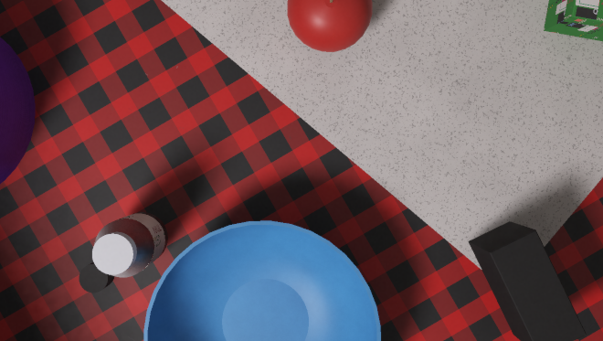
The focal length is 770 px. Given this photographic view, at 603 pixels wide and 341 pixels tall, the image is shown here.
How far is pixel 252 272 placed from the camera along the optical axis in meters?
0.67

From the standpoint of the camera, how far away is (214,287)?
66.5 centimetres

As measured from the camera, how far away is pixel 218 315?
66.9 centimetres

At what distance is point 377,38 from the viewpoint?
669mm

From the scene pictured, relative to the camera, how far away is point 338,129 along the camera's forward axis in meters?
0.67

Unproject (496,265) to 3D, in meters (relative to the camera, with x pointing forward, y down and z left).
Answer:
(0.599, 0.073, -0.151)

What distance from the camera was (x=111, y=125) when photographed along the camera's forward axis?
2.197 ft

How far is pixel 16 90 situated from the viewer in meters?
0.62

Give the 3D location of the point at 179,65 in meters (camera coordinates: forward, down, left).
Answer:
(0.669, -0.091, 0.106)

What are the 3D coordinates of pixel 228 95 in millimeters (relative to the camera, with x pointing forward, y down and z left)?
(670, -65, 63)

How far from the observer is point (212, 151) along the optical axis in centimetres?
67.1

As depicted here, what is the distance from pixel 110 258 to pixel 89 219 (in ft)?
0.39

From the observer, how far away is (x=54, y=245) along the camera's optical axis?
67.2 centimetres

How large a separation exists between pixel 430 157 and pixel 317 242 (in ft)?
0.42

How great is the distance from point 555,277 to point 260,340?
25.1 centimetres
